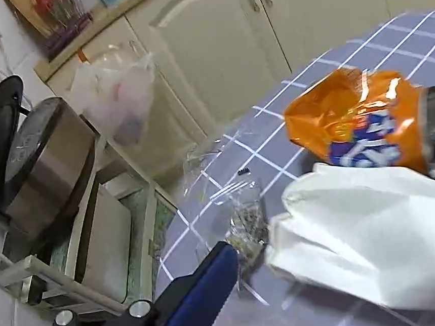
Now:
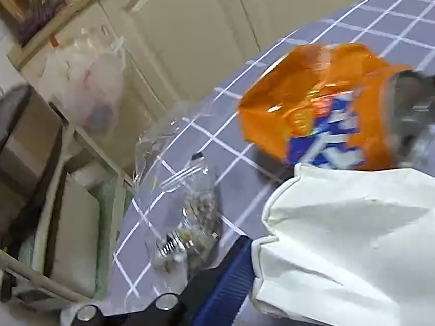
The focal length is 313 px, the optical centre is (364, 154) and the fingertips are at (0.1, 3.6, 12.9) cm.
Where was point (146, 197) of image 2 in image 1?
[195, 209]
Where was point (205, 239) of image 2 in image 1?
[254, 246]
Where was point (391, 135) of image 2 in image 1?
[424, 144]
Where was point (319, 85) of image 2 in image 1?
[358, 105]
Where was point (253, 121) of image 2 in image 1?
[298, 127]
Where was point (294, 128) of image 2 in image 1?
[335, 136]
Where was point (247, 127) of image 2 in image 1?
[293, 133]
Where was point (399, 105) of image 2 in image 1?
[430, 118]
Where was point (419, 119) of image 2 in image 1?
out of view
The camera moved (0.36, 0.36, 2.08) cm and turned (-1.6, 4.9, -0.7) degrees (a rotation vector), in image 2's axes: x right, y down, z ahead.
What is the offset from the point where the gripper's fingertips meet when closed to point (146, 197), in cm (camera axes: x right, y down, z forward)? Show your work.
Same point in image 1: (195, 209)
Lens distortion: too large to triangulate
Depth by eye: about 17.9 cm
Right of the camera: about -15.2 cm
Down from the camera: about 3.0 cm
From the fingertips = (right, down, depth) - fingertips = (-15.2, 3.0, 17.9) - (0.1, 3.6, 12.9) = (-15.3, -0.6, 5.0) cm
Would the fingertips close on that exact spot? no
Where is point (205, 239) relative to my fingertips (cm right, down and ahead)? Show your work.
Same point in image 1: (254, 246)
Lens distortion: too large to triangulate
Depth by eye: about 14.6 cm
Right of the camera: about -8.4 cm
Down from the camera: about 4.5 cm
From the fingertips = (right, down, depth) - fingertips = (-8.4, 4.5, 14.6) - (0.1, 3.6, 12.9) = (-8.5, 0.9, 1.7) cm
Would the fingertips close on that exact spot? no
